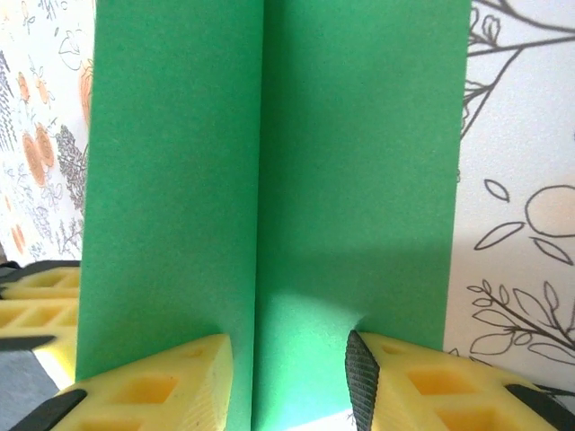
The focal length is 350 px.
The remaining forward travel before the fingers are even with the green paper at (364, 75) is 0.006 meters.
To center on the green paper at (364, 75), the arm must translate right.
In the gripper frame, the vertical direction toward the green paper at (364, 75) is up.
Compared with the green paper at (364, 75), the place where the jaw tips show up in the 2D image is lower.
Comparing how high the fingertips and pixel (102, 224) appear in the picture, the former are lower.
